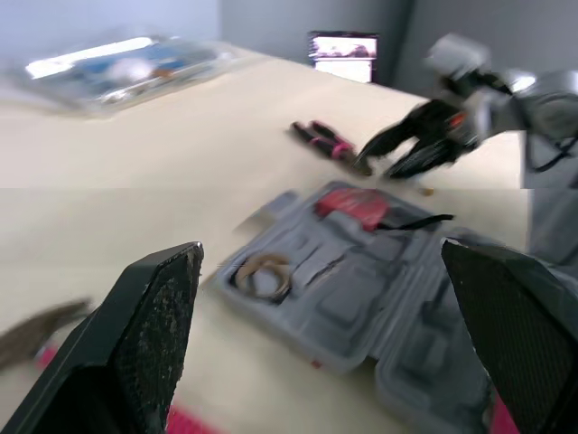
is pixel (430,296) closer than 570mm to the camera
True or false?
True.
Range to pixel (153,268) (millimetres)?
74
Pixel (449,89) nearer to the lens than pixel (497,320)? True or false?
False.
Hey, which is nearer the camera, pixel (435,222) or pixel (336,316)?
pixel (336,316)
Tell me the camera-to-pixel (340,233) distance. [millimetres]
322
